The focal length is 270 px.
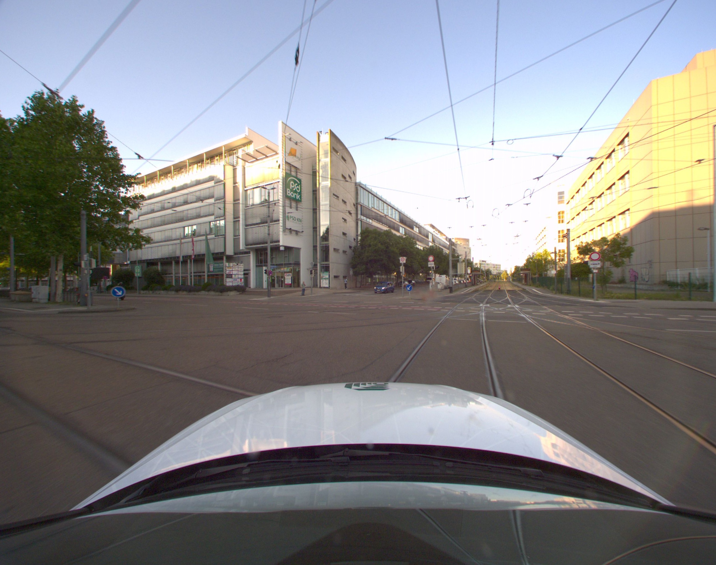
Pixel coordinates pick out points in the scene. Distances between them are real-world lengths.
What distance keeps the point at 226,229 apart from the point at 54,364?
153ft

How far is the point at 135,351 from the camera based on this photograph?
662cm

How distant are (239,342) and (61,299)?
23.6 m

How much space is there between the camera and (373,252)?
42.5 metres

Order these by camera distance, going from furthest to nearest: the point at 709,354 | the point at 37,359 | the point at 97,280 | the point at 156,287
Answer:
the point at 97,280 → the point at 156,287 → the point at 37,359 → the point at 709,354

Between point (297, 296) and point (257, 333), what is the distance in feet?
83.7

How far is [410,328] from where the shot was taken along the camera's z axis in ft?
29.9

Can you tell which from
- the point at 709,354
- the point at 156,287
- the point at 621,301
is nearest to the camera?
the point at 709,354

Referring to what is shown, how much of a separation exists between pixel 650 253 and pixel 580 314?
27186 mm

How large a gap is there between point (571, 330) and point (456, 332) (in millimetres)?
3552

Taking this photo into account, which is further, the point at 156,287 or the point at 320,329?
the point at 156,287

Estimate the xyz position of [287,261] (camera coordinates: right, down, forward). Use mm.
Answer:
(-12099, -3003, 42944)

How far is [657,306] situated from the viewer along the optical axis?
46.6 feet

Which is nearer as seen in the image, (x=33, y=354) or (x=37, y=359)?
(x=37, y=359)

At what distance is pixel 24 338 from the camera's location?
8337 millimetres

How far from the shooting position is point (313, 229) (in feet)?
151

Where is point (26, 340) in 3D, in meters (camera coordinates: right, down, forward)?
(-10.28, 1.78, 8.18)

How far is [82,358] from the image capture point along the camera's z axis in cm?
597

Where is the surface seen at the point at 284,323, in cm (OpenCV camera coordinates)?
(-314, 168, 1069)

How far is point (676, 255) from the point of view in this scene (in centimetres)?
2709

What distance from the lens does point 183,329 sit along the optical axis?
9.63 meters

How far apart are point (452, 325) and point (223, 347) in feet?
23.8

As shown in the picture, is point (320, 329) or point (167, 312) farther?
point (167, 312)
